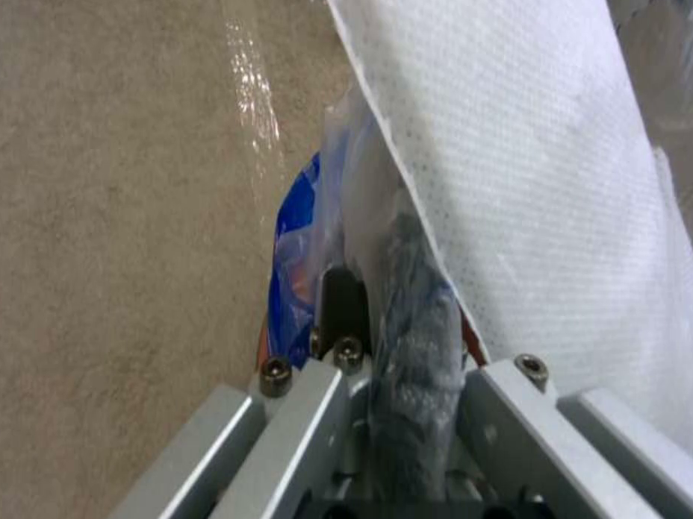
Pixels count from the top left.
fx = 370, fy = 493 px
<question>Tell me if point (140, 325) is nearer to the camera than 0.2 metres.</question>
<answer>nope</answer>
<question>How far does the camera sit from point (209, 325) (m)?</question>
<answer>About 0.356 metres from the camera.</answer>
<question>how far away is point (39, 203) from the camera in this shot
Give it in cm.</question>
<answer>Around 32.8 centimetres.</answer>
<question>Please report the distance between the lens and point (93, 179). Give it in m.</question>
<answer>0.349 metres or so.</answer>
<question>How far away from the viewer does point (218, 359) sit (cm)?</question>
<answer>Somewhere near 35.1 centimetres.</answer>
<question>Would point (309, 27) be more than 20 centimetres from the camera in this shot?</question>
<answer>yep</answer>
